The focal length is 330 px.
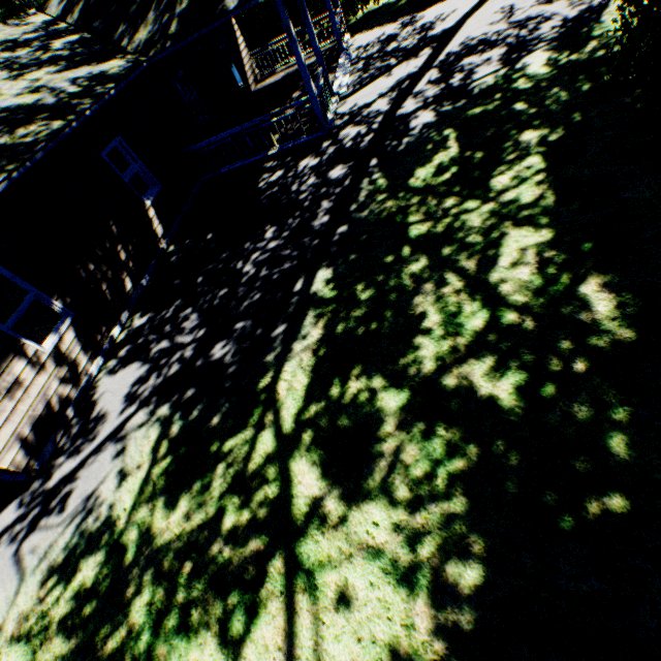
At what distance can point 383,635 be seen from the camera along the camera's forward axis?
321 cm

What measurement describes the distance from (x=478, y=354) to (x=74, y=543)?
6.72 m

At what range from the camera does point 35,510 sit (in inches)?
230

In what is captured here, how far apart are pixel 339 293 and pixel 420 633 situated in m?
4.72

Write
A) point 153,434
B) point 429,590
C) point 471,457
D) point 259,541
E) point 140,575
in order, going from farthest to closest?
point 153,434 → point 140,575 → point 259,541 → point 471,457 → point 429,590

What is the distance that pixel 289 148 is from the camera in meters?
10.6

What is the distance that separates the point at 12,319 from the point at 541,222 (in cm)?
960

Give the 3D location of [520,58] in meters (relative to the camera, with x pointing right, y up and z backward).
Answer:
(5.03, 7.22, -8.77)

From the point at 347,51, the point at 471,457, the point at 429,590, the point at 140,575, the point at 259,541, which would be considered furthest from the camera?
the point at 347,51

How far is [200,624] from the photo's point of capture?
3.85 meters

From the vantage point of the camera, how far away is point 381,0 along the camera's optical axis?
57.3ft

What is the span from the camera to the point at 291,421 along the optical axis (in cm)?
496

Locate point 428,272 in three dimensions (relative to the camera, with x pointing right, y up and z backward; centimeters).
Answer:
(167, 100, -566)

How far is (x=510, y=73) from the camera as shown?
8477mm

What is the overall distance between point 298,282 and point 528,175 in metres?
4.75

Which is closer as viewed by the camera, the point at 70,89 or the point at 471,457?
the point at 471,457

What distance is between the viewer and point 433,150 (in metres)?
7.77

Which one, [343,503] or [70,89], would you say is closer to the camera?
[343,503]

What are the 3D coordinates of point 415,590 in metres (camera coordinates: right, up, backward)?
(0.85, -2.60, -3.31)

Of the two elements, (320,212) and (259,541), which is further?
(320,212)

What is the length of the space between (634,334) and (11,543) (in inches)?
387

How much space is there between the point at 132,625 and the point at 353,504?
3171mm

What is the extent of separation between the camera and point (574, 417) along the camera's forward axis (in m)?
3.66
